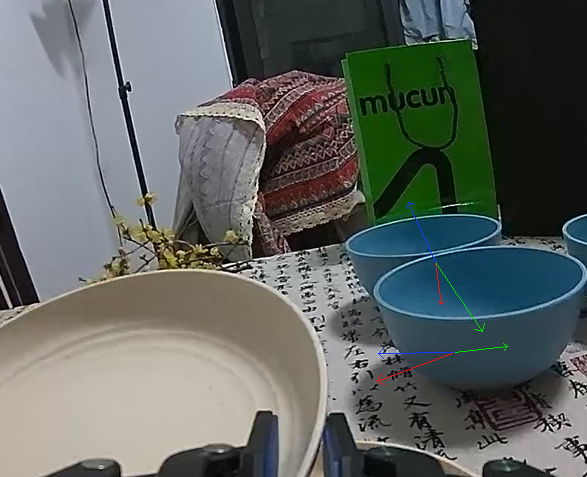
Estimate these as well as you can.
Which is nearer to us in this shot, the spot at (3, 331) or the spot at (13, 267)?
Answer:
The spot at (3, 331).
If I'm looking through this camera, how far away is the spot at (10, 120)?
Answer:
1.54 m.
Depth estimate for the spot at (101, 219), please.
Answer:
2.17 m.
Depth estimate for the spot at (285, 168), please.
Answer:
1.32 m.
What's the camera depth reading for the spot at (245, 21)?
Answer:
2.16 m.
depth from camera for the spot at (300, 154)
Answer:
1.32 m.
